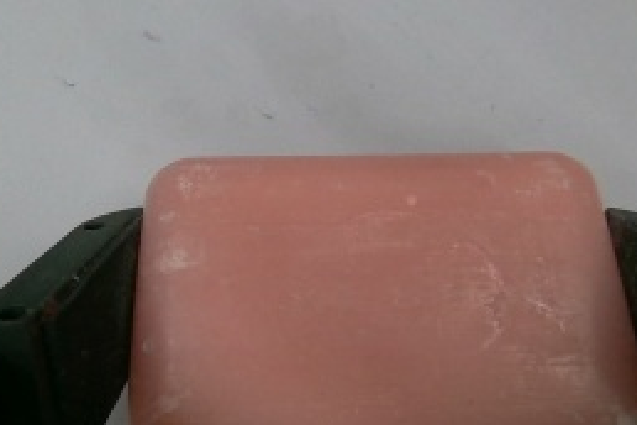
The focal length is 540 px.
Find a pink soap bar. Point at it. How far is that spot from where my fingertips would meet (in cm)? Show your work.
Where the fingertips would meet: at (369, 258), depth ≈ 11.2 cm
Pink soap bar: at (383, 347), depth ≈ 7.6 cm
Ahead = object depth − fingertip depth = 7.6 − 11.2 = -3.6 cm
Right of the fingertips ≈ -0.1 cm
Down from the fingertips ≈ 1.0 cm
Total distance = √(ahead² + right² + down²) = √((-3.6)² + (-0.1)² + 1.0²) = 3.7 cm
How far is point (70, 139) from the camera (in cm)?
12.1
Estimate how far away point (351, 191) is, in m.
0.083
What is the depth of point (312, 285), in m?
0.078
